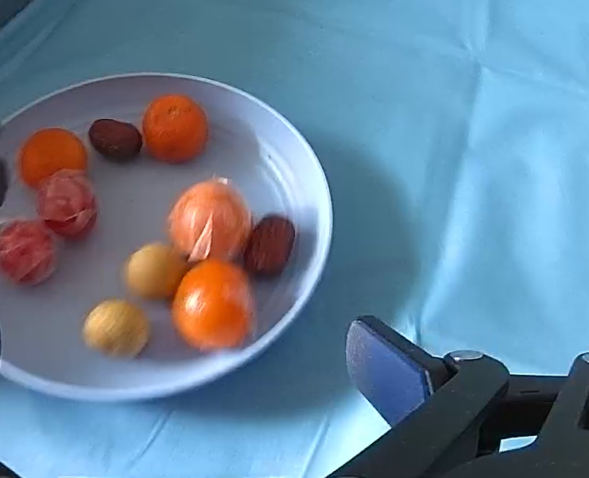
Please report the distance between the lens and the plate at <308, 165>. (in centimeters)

Approximately 30.2 cm

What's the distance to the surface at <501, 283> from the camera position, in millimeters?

Approximately 295 mm

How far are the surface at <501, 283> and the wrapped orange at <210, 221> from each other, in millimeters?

Approximately 152 mm

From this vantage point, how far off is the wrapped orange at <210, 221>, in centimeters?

Approximately 26.8 cm

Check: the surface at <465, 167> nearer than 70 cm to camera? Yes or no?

Yes

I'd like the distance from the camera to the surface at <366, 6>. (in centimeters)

Approximately 42.9 cm

